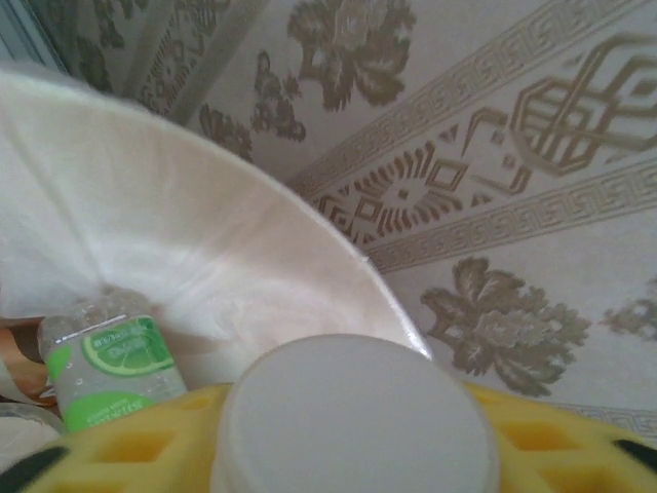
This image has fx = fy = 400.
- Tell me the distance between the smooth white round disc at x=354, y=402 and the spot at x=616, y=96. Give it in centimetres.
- Approximately 11.1 centimeters.
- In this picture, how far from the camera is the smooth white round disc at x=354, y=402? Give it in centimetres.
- Approximately 6.6 centimeters.
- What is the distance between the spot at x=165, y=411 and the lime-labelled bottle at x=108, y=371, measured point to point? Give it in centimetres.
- Approximately 15.5 centimeters.
